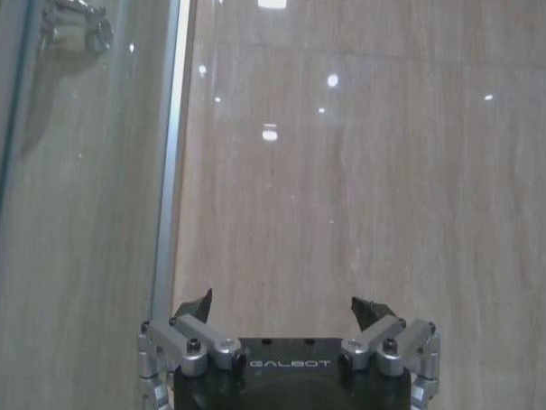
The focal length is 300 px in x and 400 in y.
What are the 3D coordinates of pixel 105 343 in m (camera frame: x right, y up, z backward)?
(-0.309, -0.191, -0.530)

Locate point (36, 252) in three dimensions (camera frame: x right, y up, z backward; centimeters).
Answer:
(-47.5, -7.1, -58.1)

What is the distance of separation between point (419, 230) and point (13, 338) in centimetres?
82.6

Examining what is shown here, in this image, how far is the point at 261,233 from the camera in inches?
24.60

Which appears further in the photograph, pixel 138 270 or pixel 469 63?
pixel 469 63

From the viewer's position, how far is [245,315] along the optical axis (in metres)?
0.590

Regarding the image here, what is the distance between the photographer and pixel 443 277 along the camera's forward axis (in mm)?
612

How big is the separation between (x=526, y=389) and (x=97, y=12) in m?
1.041

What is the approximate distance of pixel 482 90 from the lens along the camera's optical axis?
689 millimetres

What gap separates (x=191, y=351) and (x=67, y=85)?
0.694 metres

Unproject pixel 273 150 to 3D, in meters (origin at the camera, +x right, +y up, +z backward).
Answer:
(-0.002, 0.090, -0.655)

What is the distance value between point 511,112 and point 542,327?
1.176 feet

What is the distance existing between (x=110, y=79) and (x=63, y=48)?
0.115 metres

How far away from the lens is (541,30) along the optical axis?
714 millimetres

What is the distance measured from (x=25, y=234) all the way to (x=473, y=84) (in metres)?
1.008

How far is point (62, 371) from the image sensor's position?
0.520 metres

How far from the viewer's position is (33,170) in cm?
60.7

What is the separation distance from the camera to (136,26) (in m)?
0.651

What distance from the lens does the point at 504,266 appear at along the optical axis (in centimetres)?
61.8
